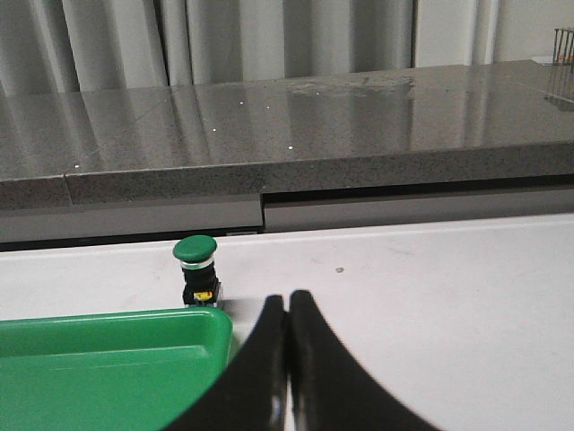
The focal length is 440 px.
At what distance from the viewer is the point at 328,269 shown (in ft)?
1.580

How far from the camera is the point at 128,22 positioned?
1041 mm

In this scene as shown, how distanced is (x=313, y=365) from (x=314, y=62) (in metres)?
1.134

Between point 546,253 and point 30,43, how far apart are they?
1.176 meters

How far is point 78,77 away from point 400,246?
93.7 centimetres

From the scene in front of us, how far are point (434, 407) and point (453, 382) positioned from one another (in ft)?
0.099

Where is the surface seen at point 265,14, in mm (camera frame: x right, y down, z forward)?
(-43, -452, 1056)

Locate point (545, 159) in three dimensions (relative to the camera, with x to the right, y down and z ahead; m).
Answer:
(0.302, -0.053, 0.514)

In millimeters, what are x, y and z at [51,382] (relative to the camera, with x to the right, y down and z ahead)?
(-189, 144, 362)

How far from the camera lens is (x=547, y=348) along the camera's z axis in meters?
0.359

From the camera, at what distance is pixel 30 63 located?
110.8 cm

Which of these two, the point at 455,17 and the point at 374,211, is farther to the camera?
the point at 455,17

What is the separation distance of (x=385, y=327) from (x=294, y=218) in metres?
0.208

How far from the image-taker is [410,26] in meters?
1.067

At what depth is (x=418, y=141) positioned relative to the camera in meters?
0.547

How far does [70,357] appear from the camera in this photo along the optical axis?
0.385 meters

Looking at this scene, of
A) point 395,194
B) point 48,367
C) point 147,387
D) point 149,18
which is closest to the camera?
point 147,387

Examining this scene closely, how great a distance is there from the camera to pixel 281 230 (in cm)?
57.2

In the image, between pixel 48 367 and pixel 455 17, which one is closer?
pixel 48 367

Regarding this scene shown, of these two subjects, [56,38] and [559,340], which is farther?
[56,38]

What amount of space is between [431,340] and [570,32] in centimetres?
92.0

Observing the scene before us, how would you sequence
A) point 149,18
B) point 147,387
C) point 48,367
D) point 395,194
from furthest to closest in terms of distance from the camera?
point 149,18, point 395,194, point 48,367, point 147,387

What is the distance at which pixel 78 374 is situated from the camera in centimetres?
36.8
